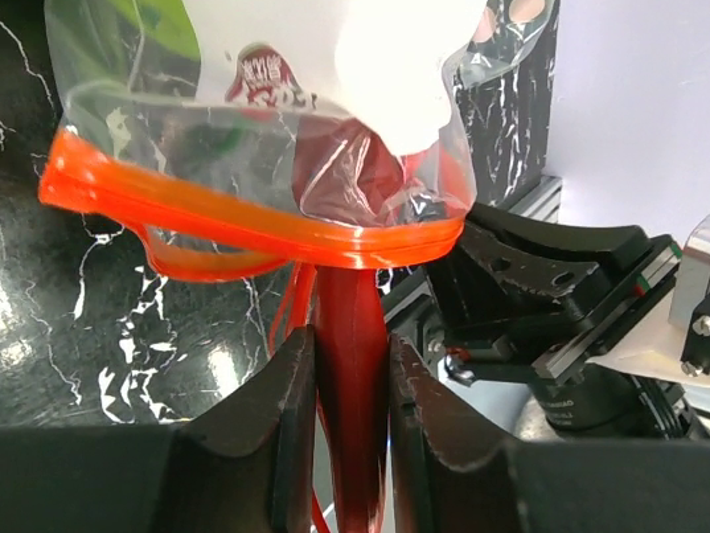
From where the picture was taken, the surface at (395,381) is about 10.0 centimetres away.
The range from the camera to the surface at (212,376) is 31.7 centimetres.
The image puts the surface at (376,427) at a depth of 12.3 centimetres.
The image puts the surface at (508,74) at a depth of 54.5 centimetres.
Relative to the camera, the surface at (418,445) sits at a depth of 6.7 centimetres.
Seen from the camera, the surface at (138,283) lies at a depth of 26.2 centimetres.
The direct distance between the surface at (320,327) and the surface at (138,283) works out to 16.9 centimetres.
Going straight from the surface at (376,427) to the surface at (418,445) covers 5.9 centimetres.
